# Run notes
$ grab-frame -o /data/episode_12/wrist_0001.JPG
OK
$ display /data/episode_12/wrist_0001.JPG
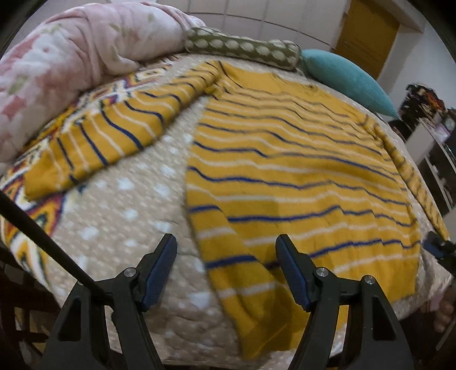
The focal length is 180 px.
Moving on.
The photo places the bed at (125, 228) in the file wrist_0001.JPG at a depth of 11.8 cm.
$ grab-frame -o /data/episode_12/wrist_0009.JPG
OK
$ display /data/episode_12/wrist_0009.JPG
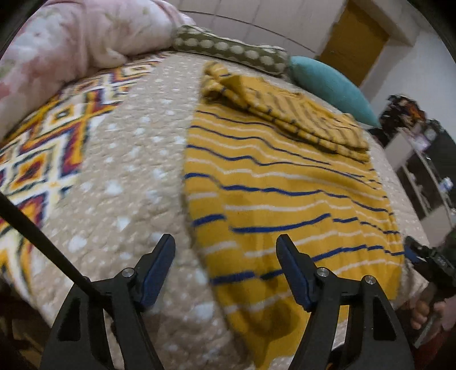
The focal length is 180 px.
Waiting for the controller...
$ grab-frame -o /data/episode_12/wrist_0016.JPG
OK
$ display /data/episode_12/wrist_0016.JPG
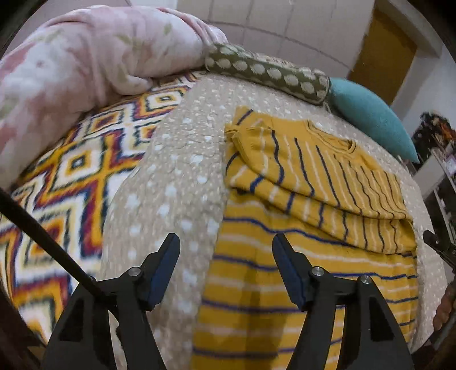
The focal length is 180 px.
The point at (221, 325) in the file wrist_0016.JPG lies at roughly 11.1 cm from the camera.
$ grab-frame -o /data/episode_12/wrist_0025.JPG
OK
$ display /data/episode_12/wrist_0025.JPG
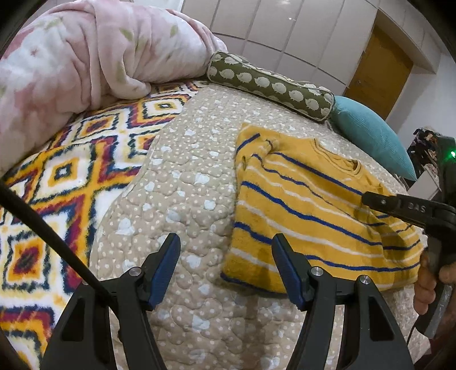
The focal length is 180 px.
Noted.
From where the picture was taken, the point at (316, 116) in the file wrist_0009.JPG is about 31.1 cm away.
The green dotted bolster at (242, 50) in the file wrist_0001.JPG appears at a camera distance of 44.1 cm.
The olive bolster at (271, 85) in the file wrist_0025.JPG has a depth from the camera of 42.5 cm.
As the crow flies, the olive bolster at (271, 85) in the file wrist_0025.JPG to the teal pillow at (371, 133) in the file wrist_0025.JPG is 34.3 cm.
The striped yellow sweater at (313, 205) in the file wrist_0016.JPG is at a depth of 19.7 cm.
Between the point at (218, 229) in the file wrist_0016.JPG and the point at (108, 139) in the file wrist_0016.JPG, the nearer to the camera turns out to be the point at (218, 229) in the file wrist_0016.JPG.
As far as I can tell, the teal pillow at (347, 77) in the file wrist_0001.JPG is 39.0 cm from the camera.
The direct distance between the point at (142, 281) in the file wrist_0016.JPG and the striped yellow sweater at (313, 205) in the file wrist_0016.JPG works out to 19.7 cm.
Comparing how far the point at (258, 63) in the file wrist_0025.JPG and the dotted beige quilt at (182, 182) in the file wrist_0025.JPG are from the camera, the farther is the point at (258, 63) in the file wrist_0025.JPG.
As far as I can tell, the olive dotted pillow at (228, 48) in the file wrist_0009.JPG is 43.7 cm from the camera.
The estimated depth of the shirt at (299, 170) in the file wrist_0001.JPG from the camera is 18.0 cm.
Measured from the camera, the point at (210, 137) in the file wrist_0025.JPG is 25.7 cm away.
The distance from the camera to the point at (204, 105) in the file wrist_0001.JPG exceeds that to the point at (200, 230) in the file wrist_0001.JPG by 13.4 cm.
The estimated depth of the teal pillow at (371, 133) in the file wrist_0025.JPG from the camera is 38.2 cm.
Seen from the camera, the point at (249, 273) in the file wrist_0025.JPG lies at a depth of 11.5 cm.
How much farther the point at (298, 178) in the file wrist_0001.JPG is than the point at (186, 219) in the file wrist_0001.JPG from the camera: 3.8 cm.
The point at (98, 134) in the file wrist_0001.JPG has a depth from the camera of 17.3 cm.
